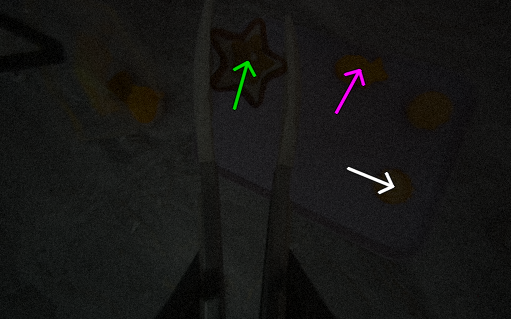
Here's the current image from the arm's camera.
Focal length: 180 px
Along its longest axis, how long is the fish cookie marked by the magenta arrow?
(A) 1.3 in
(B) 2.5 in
(B)
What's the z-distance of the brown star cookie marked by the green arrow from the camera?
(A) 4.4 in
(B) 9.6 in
(A)
